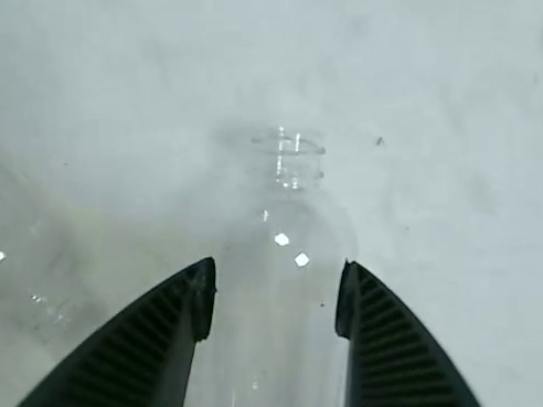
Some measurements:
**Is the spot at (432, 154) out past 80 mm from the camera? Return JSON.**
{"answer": true}

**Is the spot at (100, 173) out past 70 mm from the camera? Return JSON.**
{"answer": true}

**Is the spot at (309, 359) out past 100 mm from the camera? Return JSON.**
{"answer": true}

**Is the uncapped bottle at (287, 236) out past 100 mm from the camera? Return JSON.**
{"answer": true}

